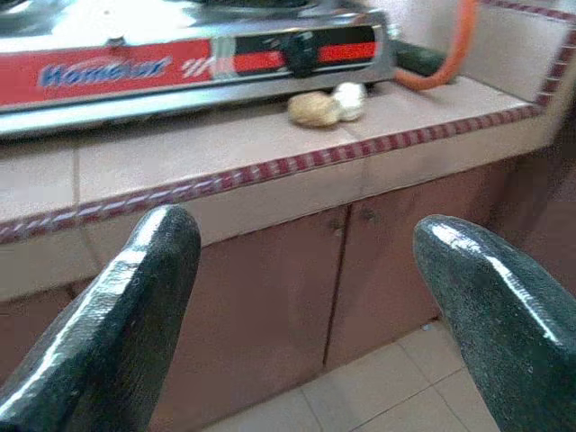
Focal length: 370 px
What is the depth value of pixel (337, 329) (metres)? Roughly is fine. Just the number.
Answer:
0.77
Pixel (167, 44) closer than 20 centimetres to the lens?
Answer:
No.
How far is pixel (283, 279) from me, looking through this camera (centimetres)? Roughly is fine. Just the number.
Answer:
55
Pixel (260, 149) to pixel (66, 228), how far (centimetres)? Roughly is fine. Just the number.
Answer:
19
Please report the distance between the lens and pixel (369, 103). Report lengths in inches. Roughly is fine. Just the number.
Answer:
19
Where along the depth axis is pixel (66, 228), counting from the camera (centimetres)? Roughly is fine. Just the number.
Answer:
29
